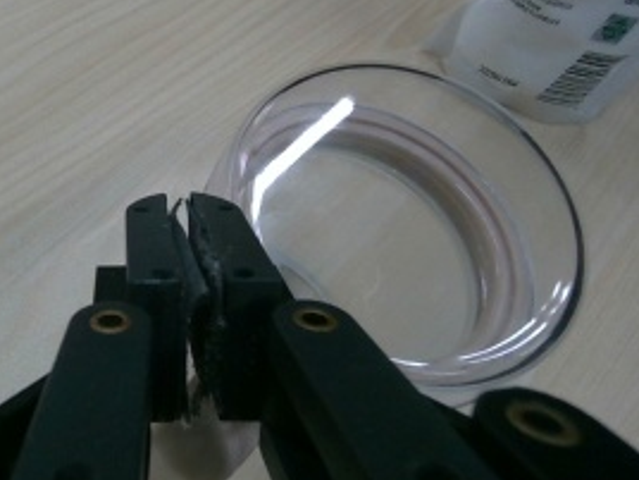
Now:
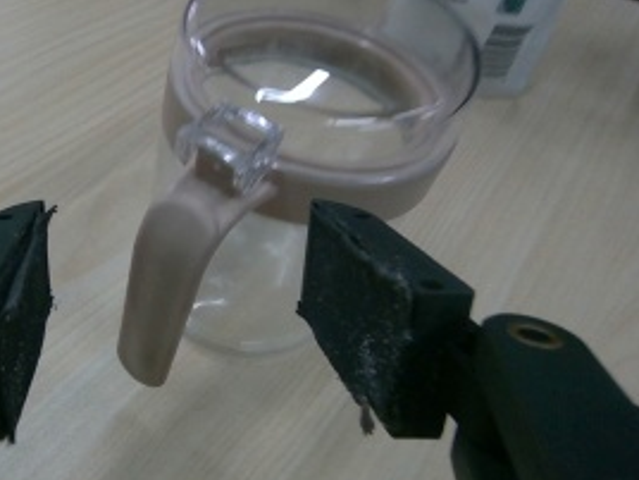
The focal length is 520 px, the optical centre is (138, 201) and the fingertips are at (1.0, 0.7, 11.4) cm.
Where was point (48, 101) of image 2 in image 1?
[60, 101]
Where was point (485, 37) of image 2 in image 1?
[568, 64]
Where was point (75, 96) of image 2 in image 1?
[90, 96]
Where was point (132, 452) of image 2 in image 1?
out of view
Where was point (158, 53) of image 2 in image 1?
[189, 38]
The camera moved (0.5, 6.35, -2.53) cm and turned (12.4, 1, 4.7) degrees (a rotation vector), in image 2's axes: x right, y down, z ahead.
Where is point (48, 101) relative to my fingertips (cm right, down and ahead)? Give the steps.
Match in image 1: (60, 101)
Lens distortion: small
Without the rotation = (60, 101) rotated by (-12.4, -1, -4.7) degrees = (49, 221)
Shift in y = 221 − 101 = 120 px
Pixels from centre = 221 − 201 = 20 px
Depth = (focal length × move down − pixels from centre × move ahead) ÷ shift = (520 × 6.35 − 20 × (-2.53)) ÷ 120 = (3302 − (-50.6)) ÷ 120 = 3352.6 ÷ 120 = 27.9 cm
Right of the camera = (x − centre x) × depth ÷ focal length = (48 − 138) × 27.9 ÷ 520 = -4.8 cm
Down from the camera = (y − centre y) × depth ÷ focal length = (101 − 201) × 27.9 ÷ 520 = -5.4 cm
From the fingertips = (right, down, depth) − fingertips = (-4.8, -5.4, 27.9) − (1.0, 0.7, 11.4) = (-5.8, -6.1, 16.5) cm
Between the fingers? no
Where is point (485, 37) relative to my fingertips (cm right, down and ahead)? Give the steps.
Match in image 1: (568, 64)
Lens distortion: small
Without the rotation = (568, 64) rotated by (-12.4, -1, -4.7) degrees = (529, 148)
Shift in y = 148 − 37 = 111 px
Pixels from centre = 148 − 201 = -53 px
Depth = (focal length × move down − pixels from centre × move ahead) ÷ shift = (520 × 6.35 − (-53) × (-2.53)) ÷ 111 = (3302 − 134.09) ÷ 111 = 3167.91 ÷ 111 = 28.5 cm
Right of the camera ≈ 19.2 cm
Down from the camera ≈ -9.1 cm
From the fingertips = (right, down, depth) − fingertips = (19.2, -9.1, 28.5) − (1.0, 0.7, 11.4) = (18.2, -9.8, 17.1) cm
Between the fingers? no
